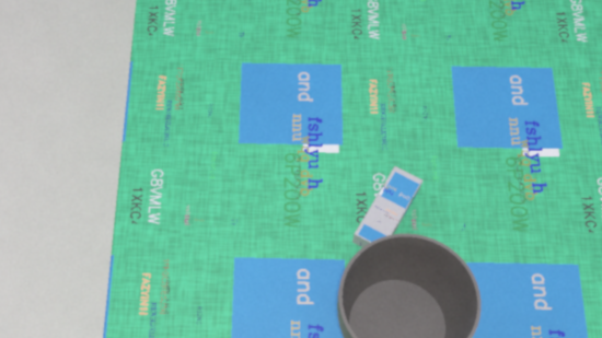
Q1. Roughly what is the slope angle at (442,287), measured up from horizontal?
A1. 75 deg

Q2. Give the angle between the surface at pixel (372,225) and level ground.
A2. 0 deg

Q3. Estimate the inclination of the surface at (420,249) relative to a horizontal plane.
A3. 87 deg

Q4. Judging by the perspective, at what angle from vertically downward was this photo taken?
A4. 27 deg

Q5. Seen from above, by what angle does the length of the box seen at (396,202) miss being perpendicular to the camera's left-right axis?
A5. 25 deg

